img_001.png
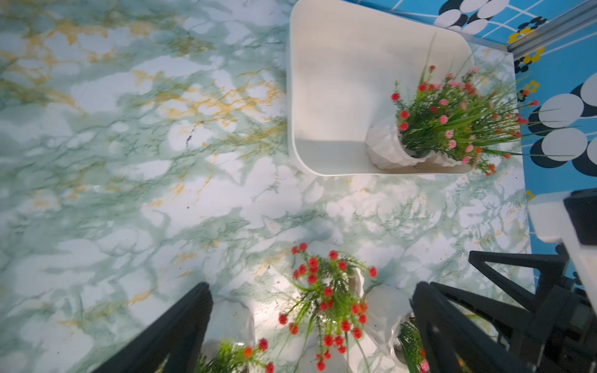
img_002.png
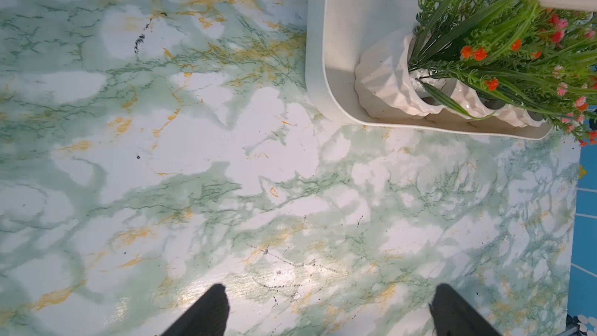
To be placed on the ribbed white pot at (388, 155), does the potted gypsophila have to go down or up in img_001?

up

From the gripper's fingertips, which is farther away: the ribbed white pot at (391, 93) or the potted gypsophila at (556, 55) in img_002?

the potted gypsophila

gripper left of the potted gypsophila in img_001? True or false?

true

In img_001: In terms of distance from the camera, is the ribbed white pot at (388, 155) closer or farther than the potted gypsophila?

farther

